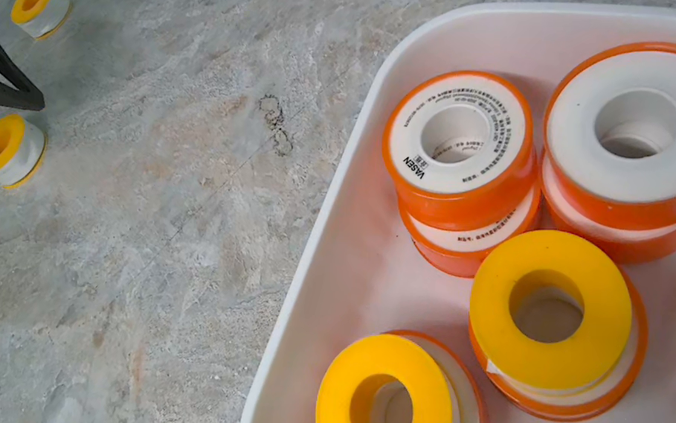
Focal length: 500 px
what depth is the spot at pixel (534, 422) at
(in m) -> 0.221 meters
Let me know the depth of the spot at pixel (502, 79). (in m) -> 0.237 meters
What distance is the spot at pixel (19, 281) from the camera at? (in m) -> 0.393 meters
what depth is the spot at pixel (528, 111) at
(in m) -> 0.224 meters
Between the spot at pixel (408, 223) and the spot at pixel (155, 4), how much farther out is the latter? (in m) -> 0.216 meters
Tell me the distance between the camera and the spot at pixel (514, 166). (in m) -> 0.217 meters
